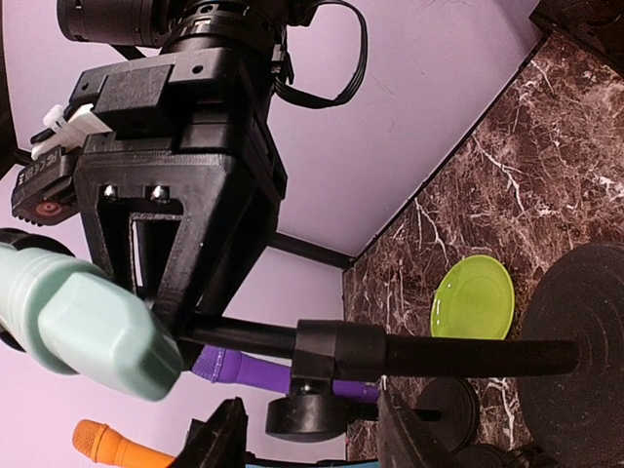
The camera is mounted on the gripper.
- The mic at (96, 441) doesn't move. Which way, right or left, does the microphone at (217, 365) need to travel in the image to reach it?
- Left
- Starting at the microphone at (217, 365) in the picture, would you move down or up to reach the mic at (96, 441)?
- Down
